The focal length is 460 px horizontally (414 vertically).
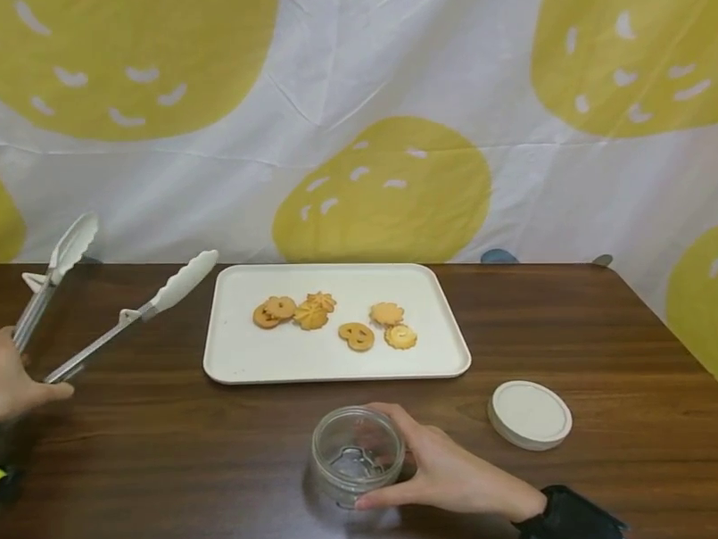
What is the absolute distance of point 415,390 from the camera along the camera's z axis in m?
0.512

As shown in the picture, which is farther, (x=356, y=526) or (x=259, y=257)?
(x=259, y=257)

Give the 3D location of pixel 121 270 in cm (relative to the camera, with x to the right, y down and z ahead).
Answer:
(-34.3, 0.1, 63.8)

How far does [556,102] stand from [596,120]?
0.064 meters

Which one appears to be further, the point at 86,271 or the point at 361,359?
the point at 86,271

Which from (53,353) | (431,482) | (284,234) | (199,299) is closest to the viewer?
(431,482)

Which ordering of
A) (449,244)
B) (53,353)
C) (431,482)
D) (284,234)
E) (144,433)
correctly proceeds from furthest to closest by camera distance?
(449,244)
(284,234)
(53,353)
(144,433)
(431,482)

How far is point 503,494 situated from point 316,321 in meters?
0.299

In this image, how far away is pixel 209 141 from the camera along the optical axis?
53.0 cm

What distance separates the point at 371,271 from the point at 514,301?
0.680ft

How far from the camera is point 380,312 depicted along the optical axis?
58.9 centimetres

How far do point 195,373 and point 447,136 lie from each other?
0.424m

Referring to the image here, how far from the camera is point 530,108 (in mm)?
567

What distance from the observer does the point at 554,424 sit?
18.49 inches

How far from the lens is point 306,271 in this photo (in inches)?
25.12

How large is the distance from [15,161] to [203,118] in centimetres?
21.7

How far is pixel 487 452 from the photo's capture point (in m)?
0.459

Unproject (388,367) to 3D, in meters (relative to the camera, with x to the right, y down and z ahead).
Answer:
(0.032, 0.123, 0.518)

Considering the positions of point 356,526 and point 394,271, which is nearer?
point 356,526

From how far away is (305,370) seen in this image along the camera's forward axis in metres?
0.500

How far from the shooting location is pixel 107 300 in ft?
1.914

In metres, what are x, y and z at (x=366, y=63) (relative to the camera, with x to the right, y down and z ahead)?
(0.006, -0.228, 0.475)

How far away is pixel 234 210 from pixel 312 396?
0.918ft
